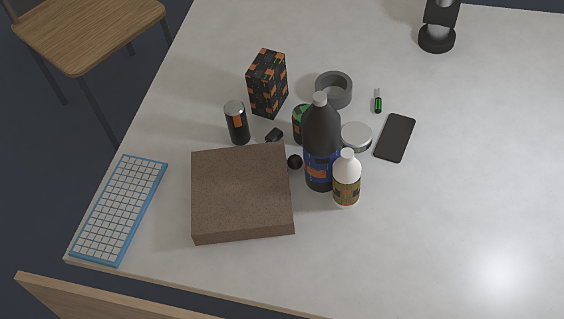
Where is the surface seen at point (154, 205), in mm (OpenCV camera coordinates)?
(-319, 116, 1397)

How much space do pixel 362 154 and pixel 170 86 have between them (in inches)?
23.52

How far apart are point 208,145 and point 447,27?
745 millimetres

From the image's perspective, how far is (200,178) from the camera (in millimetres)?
1366

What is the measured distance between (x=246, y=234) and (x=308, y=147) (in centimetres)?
25.4

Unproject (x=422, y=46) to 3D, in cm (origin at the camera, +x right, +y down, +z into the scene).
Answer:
(40.8, -32.7, 162.0)

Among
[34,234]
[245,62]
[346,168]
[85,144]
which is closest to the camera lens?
[346,168]

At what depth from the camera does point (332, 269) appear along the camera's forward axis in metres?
1.26

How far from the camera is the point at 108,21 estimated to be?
2025mm

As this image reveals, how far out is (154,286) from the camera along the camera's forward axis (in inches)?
75.55

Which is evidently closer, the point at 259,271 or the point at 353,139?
the point at 259,271

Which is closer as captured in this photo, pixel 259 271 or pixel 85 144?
pixel 259 271

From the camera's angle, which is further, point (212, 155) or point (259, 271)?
point (212, 155)

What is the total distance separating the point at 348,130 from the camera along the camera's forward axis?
1.44m

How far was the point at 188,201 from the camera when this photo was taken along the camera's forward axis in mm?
1397

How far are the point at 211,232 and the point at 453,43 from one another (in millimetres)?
885

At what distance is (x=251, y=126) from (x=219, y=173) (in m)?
0.20

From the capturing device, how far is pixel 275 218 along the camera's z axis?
1.29 metres

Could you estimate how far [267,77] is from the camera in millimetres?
1399

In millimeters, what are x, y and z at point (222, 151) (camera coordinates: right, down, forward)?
(-150, -21, 1408)

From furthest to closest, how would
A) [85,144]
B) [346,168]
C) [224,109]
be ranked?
[85,144] → [224,109] → [346,168]

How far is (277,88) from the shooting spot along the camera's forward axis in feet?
4.83

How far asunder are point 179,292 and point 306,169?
0.82 metres
